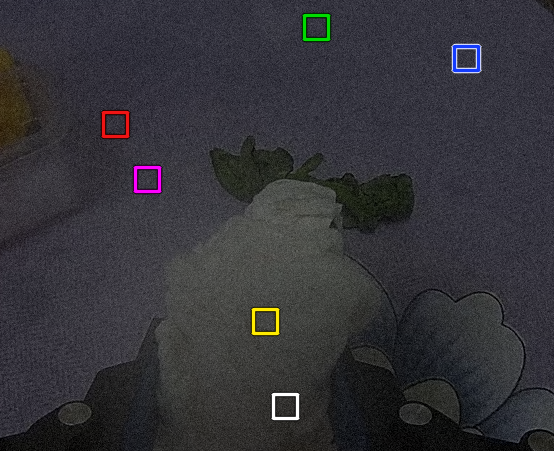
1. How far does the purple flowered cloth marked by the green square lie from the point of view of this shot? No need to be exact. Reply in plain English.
23 cm from the camera.
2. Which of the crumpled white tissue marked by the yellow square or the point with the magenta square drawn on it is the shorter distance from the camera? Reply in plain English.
The crumpled white tissue marked by the yellow square, it seems.
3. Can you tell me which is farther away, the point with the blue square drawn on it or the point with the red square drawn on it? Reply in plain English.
The more distant is the point with the blue square drawn on it.
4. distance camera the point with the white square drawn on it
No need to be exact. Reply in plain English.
Close to 9 cm.
